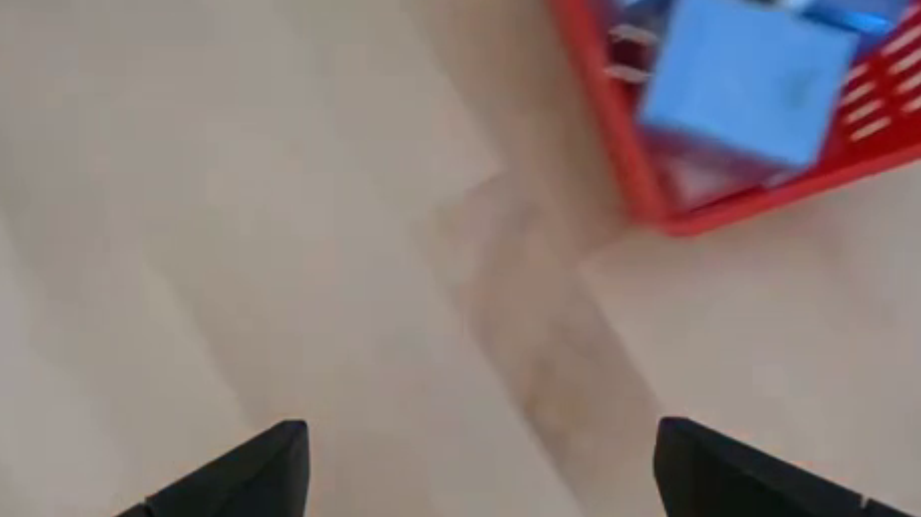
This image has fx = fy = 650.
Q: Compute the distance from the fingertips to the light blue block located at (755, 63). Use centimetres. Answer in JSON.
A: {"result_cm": 16.4}
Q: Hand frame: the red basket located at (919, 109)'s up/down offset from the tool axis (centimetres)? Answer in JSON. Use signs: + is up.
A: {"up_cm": 5.2}
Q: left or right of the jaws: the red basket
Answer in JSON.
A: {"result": "right"}
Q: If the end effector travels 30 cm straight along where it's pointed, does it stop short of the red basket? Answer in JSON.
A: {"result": false}
